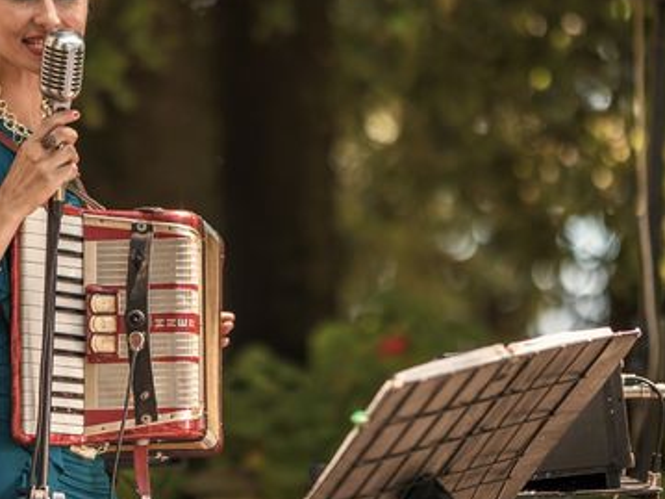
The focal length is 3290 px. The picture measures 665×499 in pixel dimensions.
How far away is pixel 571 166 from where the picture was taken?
16884 mm

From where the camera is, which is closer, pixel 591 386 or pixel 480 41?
pixel 591 386

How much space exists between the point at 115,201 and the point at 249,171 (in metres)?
2.34

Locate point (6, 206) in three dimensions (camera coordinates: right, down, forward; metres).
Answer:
(-0.54, -0.07, 5.42)

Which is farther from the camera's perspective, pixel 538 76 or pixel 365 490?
pixel 538 76

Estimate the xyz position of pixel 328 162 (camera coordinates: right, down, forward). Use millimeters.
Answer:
(-19, -439, 16603)

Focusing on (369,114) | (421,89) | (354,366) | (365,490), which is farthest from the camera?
(369,114)

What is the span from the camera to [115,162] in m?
14.3

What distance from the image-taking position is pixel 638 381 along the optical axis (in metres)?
7.04

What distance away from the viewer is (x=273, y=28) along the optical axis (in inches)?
631

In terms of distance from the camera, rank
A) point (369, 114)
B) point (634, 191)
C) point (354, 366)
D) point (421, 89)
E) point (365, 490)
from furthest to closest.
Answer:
point (369, 114)
point (421, 89)
point (634, 191)
point (354, 366)
point (365, 490)

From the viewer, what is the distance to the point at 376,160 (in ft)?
78.9

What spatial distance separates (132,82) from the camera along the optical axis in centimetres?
1454

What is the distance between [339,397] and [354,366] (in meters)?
0.22

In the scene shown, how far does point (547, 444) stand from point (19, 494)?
1.08 m

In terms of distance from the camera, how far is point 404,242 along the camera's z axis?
87.9 ft

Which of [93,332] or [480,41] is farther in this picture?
[480,41]

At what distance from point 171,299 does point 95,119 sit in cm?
776

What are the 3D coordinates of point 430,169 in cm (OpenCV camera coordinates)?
(67, -54, 2246)

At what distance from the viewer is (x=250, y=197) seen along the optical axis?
1613 centimetres

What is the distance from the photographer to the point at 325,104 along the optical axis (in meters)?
16.5

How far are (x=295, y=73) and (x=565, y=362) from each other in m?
10.5

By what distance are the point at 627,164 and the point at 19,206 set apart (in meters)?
10.6
